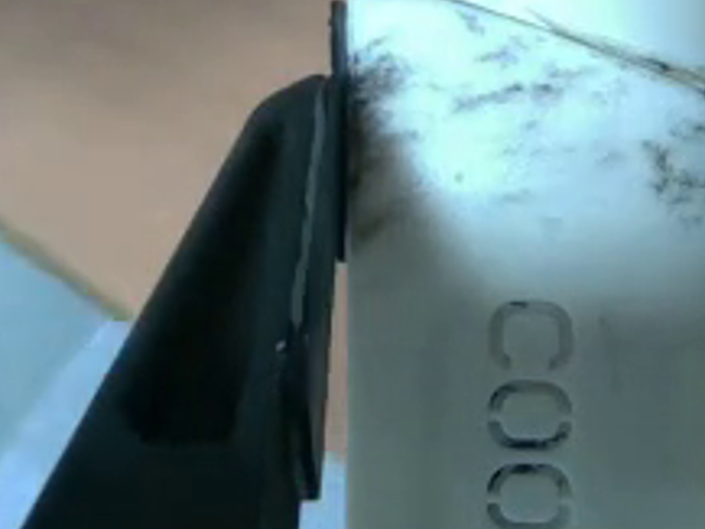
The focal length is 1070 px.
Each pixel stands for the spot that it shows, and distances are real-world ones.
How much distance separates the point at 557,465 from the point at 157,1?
0.576 m

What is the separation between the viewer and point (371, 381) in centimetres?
12.8

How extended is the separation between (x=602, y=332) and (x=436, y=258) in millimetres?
21

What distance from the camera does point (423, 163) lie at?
128 mm

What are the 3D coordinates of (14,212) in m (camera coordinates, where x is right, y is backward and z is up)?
(-0.186, -0.611, 0.030)

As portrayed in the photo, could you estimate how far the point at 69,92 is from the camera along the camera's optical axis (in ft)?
2.113

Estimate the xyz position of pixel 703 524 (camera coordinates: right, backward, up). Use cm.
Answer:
(4.1, -12.4, -3.0)

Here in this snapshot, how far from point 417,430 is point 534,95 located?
0.138 feet

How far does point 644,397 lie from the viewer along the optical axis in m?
0.124

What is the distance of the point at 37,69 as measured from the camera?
665 millimetres

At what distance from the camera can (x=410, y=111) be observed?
5.04 inches

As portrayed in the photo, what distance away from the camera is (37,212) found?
608mm

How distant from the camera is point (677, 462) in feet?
0.408

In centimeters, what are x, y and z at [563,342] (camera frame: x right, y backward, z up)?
(2.5, -12.5, -0.9)

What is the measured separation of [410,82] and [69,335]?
1357 mm

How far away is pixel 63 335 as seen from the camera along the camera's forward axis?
142.7 centimetres
